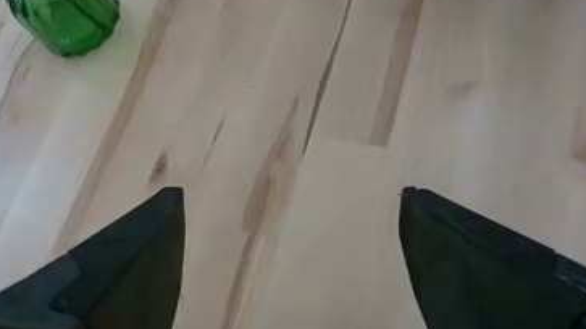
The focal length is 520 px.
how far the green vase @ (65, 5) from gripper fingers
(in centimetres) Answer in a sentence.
The gap from the gripper tips to the green vase @ (65, 5) is around 28.5 centimetres.

